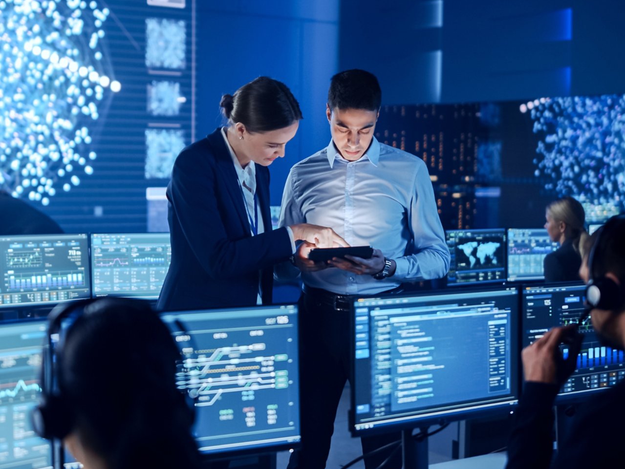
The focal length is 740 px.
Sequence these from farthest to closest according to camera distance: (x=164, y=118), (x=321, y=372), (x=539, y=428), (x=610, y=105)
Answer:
(x=164, y=118) > (x=610, y=105) > (x=321, y=372) > (x=539, y=428)

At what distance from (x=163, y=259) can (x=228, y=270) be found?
2.08 meters

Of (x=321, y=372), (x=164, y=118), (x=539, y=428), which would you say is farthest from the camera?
(x=164, y=118)

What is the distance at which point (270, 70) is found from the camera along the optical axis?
5.75 m

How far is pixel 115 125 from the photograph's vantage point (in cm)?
524

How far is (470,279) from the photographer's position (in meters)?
4.83

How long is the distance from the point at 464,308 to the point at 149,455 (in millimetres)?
1184

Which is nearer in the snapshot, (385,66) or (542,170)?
(542,170)

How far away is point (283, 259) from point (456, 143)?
3.47 meters

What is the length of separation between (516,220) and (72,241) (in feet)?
9.88

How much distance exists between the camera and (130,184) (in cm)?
531

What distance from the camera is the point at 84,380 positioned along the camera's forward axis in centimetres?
83

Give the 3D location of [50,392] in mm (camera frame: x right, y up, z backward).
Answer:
(-315, -190, -897)

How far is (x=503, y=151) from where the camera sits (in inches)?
205

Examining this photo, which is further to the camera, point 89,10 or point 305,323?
point 89,10

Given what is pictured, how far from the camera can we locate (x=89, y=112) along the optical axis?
516 cm

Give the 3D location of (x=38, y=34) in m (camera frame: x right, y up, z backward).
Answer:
(-1.85, 1.34, -5.00)

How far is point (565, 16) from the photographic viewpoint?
4.85 metres

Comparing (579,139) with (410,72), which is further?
(410,72)

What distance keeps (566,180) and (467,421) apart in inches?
122

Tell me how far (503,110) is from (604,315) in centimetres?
408

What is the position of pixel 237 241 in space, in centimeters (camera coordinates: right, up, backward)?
(-22, -2, -216)

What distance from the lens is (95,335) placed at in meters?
0.84
